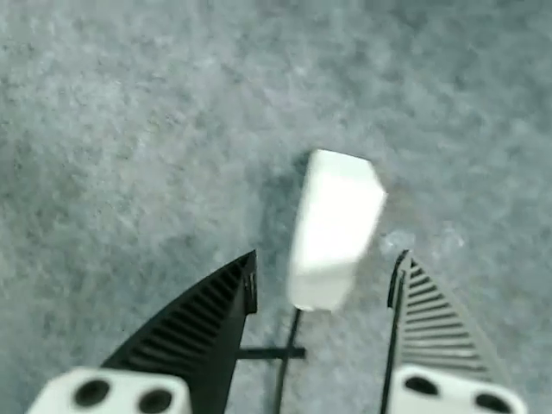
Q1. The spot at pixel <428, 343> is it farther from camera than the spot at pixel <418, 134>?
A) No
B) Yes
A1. A

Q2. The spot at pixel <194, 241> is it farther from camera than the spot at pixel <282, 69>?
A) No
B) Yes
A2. B

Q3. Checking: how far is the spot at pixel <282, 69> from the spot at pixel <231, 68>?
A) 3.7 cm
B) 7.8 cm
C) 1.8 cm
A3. C

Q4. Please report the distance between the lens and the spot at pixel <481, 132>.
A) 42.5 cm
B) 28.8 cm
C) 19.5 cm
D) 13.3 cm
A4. D

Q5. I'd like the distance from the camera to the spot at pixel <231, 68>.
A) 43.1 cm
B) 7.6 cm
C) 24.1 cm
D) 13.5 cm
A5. D

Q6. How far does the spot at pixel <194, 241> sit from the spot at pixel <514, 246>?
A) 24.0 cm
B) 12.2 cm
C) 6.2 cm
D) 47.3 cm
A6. B

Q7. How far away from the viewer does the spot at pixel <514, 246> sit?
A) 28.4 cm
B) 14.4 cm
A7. B

